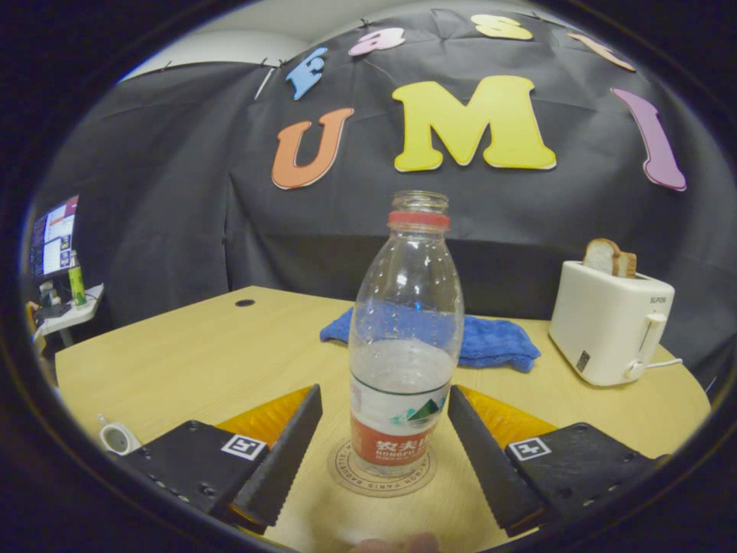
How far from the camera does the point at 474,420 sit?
0.295ft

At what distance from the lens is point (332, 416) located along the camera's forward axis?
21.5 centimetres

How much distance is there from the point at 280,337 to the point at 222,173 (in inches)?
34.98

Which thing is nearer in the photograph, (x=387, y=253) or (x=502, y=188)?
(x=387, y=253)

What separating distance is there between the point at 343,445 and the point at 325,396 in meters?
0.09

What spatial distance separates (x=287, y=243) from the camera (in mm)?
700

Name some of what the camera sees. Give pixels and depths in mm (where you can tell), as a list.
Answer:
- round coaster (382,485)
- blue towel (486,342): 325 mm
- white toaster (611,321)
- water bottle (404,338)

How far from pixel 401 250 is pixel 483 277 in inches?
15.74

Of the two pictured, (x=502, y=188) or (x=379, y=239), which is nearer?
(x=502, y=188)

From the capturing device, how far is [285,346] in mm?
380

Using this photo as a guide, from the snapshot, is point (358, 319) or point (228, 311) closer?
point (358, 319)

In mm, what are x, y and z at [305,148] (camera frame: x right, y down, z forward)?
(-201, -441, 638)

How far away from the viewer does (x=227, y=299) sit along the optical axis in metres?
0.64

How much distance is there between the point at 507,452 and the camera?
0.186ft

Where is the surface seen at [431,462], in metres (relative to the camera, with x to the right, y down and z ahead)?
(0.050, 0.181, 0.147)

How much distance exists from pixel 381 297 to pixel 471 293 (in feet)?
1.37

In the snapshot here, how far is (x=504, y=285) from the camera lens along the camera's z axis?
1.405ft

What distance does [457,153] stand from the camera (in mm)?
414
